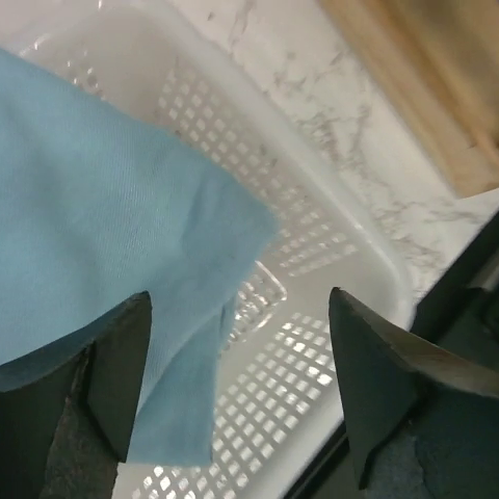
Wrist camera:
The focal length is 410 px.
Determine whether the tray @ (342, 260) or the trousers @ (41, 229) is closer to the gripper's fingertip. Tell me briefly.
=> It's the trousers.
